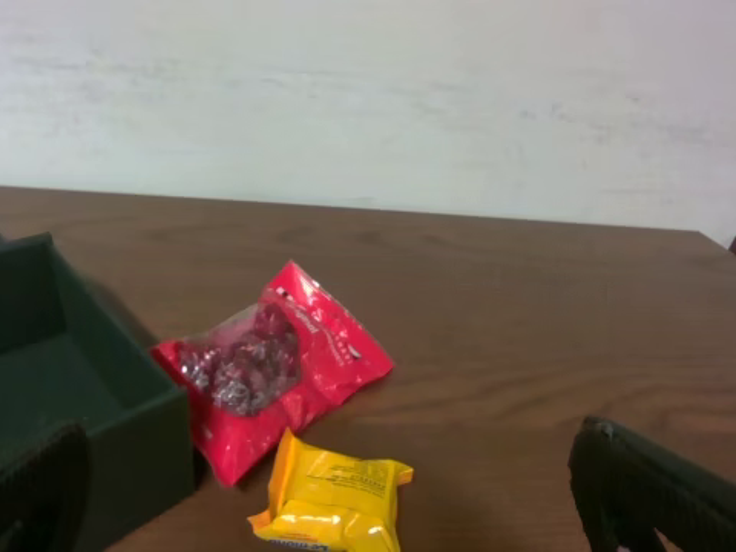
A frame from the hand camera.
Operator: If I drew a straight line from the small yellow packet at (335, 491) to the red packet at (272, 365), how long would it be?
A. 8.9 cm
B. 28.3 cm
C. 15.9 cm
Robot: A
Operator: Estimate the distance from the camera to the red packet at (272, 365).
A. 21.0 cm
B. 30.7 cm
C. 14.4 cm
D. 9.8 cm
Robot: B
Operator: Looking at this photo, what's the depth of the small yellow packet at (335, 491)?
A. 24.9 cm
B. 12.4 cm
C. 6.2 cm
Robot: A
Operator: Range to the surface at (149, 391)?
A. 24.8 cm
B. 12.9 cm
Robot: A
